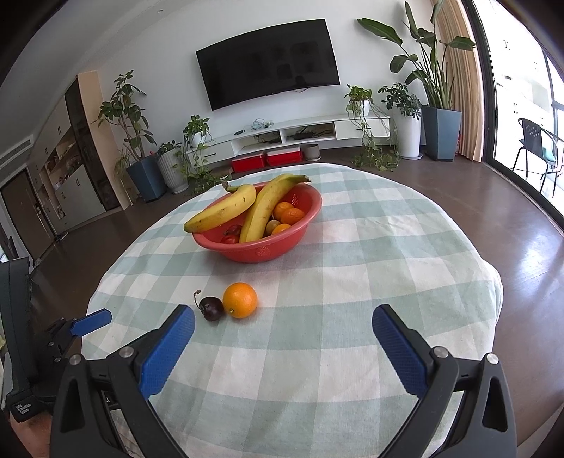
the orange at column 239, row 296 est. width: 1.5 in
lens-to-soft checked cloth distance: 6.6 in
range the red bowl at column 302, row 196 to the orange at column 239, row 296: 7.8 in
